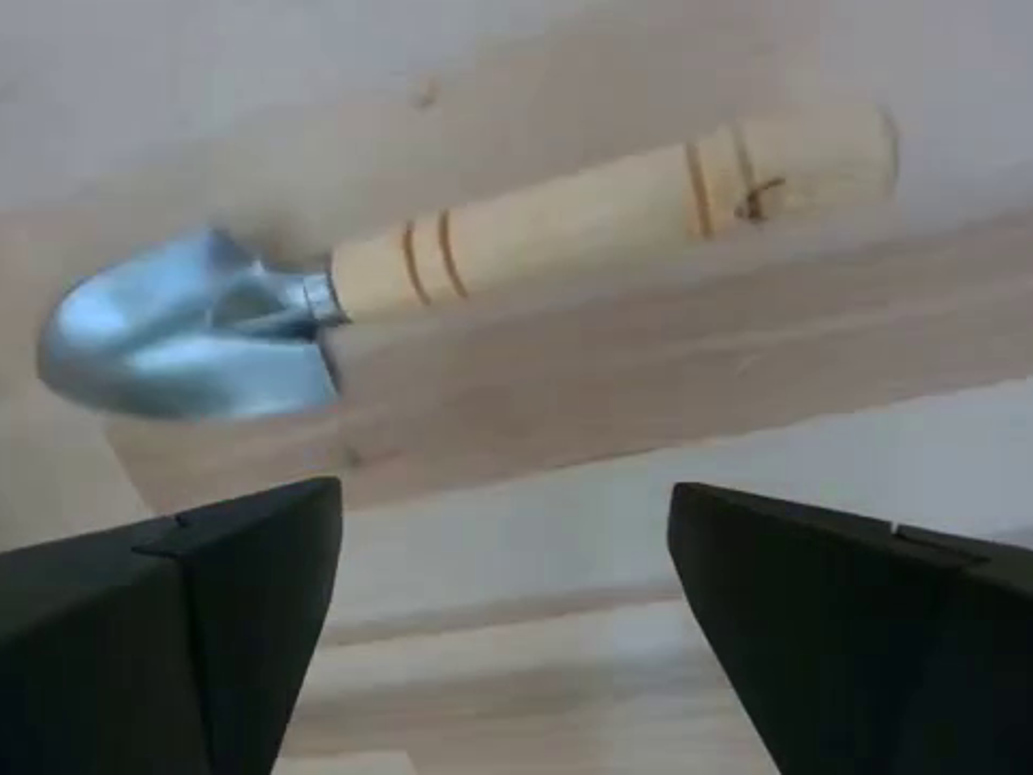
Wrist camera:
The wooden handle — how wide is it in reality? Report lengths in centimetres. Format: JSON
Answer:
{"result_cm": 1.6}
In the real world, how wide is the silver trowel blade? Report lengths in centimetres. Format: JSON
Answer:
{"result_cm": 5.7}
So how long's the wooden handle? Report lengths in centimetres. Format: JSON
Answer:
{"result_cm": 9.1}
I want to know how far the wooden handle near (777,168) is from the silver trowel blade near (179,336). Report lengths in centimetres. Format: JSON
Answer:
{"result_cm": 11.2}
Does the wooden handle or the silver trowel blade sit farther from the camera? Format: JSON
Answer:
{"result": "silver trowel blade"}
